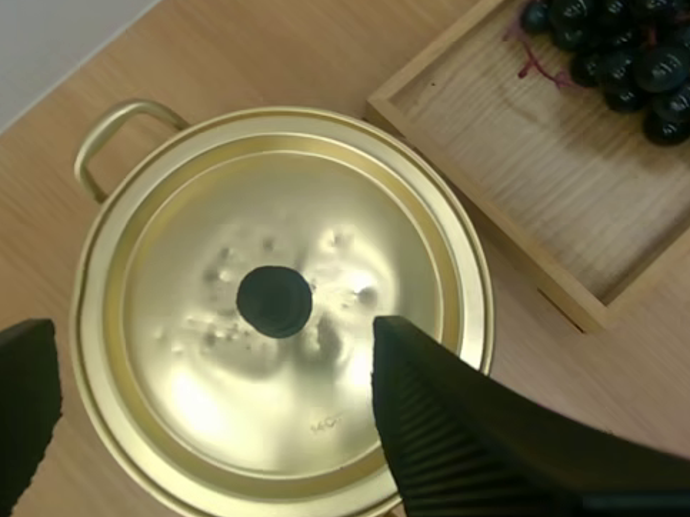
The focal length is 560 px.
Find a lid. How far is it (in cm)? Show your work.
Location: (376, 230)
Endpoints: (153, 496), (393, 139)
Size in the image = √((393 − 153)² + (496 − 139)²) = 430 px
Physical size ≈ 17.1 cm
Depth = focal length × physical size ÷ size in the image = 560 × 17.1 ÷ 430 = 22.3 cm
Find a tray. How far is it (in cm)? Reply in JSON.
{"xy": [519, 160], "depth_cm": 29.4}
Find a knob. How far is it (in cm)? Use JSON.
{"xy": [275, 300], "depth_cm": 20.0}
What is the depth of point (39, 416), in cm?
10.6
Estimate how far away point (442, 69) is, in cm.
31.1
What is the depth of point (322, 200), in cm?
23.8
